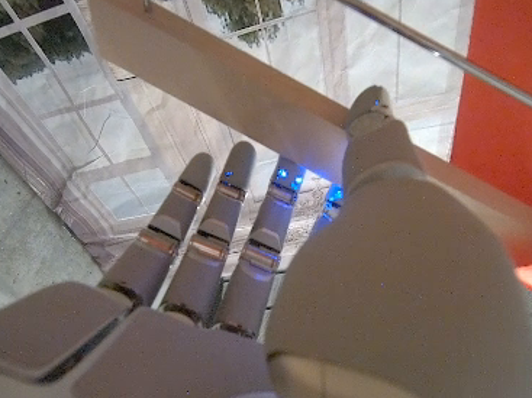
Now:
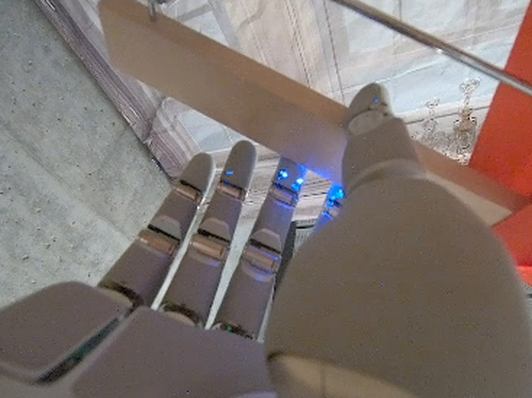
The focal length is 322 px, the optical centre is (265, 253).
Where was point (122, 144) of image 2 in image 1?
[28, 212]
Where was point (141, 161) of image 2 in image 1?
[50, 228]
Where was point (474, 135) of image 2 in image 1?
hidden
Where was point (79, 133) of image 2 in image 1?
out of view
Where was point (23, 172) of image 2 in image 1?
out of view
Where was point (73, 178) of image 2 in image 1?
out of view
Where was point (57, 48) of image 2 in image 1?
out of view
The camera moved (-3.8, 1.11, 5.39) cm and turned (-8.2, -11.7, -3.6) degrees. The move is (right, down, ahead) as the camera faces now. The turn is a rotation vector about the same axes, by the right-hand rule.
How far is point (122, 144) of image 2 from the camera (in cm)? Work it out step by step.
In image 1: (28, 212)
Lens distortion: small, but non-square pixels can throw off triangulation
Depth ≈ 76.3 cm
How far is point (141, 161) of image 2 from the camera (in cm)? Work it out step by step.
In image 1: (50, 228)
Lens distortion: small, but non-square pixels can throw off triangulation
Depth ≈ 81.8 cm
